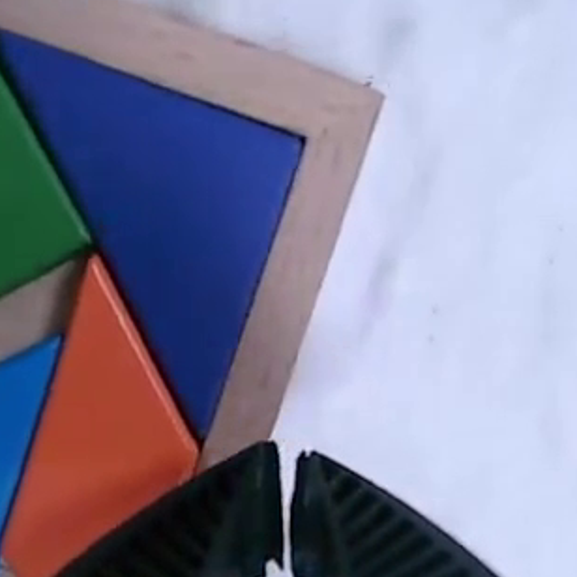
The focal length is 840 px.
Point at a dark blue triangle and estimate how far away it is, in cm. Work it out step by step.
Location: (178, 180)
Endpoints: (92, 236), (290, 133)
Span in the image = √((290 - 92)² + (236 - 133)²) = 223 px
Real span ≈ 3.3 cm
Distance = focal length · real span / span in the image = 840 · 3.3 / 223 = 12.4 cm
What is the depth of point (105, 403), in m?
0.127
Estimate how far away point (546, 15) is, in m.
0.132
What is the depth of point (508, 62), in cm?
13.3
